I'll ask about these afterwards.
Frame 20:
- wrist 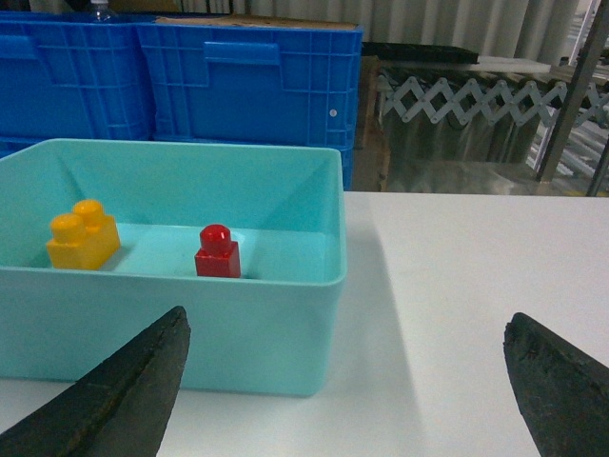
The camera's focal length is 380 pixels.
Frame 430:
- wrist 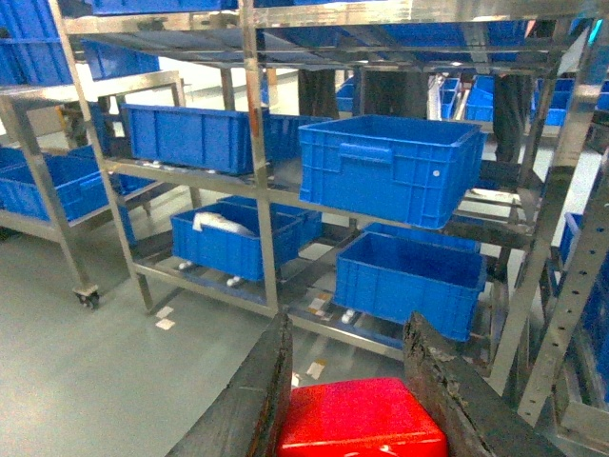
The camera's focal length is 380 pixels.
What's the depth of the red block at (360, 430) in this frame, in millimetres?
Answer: ~78 mm.
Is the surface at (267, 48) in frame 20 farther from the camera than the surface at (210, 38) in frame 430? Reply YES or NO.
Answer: NO.
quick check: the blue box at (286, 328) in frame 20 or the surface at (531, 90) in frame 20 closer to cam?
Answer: The blue box at (286, 328) in frame 20.
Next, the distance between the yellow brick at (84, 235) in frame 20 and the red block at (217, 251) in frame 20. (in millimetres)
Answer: ~127 mm.
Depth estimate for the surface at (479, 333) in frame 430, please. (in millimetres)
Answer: ~1277 mm.
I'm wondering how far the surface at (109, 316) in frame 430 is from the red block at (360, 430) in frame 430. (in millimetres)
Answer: ~1796 mm.
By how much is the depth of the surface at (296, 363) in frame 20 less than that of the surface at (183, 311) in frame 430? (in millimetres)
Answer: 1409 mm.
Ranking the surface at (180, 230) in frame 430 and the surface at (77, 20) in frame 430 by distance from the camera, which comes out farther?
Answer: The surface at (180, 230) in frame 430.
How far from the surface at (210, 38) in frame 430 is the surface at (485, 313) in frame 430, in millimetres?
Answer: ~1254 mm.
